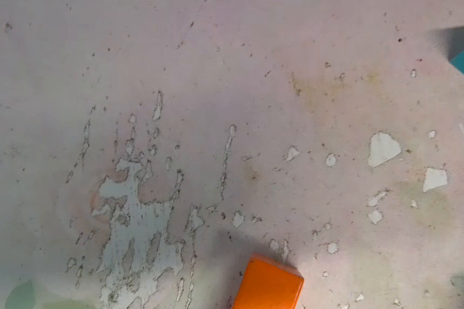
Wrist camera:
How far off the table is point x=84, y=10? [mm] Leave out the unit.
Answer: 0
